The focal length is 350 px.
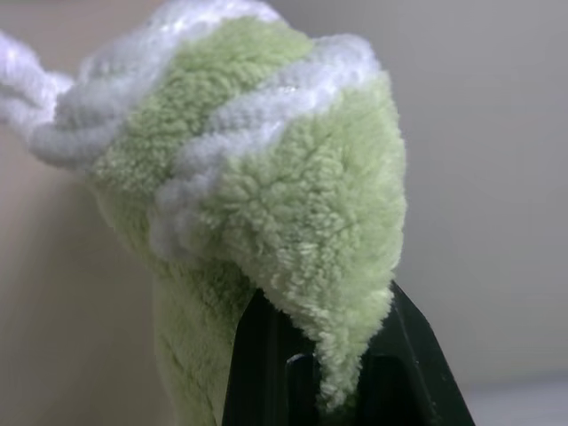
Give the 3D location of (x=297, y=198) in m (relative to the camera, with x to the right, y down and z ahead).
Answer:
(0.002, -0.003, 0.056)

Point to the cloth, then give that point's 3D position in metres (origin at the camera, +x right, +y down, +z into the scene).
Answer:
(284, 214), at (0.000, 0.000, 0.056)

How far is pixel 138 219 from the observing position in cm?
7.3

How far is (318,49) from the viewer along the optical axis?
0.212ft

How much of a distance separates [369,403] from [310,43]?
6.7 cm

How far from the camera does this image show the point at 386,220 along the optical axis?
0.204ft

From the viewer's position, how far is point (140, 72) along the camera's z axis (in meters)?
0.063

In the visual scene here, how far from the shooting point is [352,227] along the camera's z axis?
0.058 m

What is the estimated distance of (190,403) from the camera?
0.103 metres

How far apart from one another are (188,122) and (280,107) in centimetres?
1.6

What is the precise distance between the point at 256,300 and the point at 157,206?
2.6cm

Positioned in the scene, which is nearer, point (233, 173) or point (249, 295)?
point (233, 173)

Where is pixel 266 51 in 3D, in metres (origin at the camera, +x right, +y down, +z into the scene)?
(-0.003, -0.029, 0.062)

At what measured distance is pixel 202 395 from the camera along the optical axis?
0.097 meters

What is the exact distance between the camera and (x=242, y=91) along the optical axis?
0.060 m
